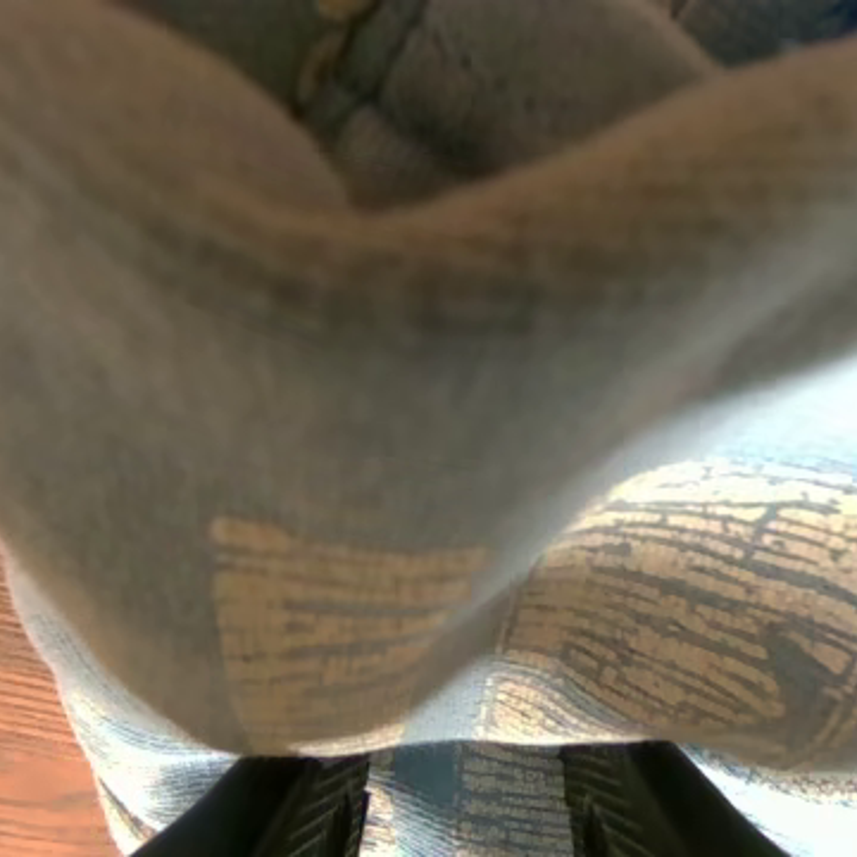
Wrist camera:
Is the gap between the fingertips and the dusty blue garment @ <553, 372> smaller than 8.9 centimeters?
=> Yes.
